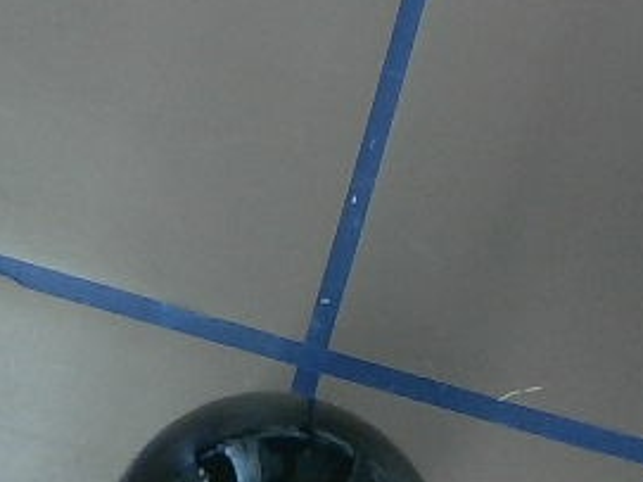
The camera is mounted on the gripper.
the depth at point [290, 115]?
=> 0.451 m
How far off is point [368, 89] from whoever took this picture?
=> 0.457 m
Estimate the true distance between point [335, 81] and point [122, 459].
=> 0.176 m
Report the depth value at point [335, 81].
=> 0.455 m
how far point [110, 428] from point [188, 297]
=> 0.061 m
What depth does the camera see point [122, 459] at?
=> 0.436 m
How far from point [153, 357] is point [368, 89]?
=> 0.141 m
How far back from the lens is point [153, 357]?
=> 0.439 m
